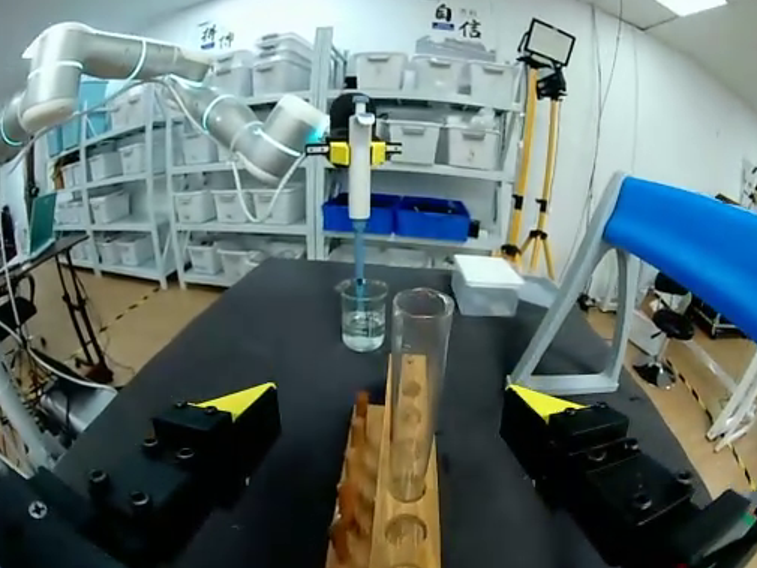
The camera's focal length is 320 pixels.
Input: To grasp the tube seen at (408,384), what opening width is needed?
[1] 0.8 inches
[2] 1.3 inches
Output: 1
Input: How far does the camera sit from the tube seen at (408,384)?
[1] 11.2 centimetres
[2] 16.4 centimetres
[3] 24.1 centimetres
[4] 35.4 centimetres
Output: 1
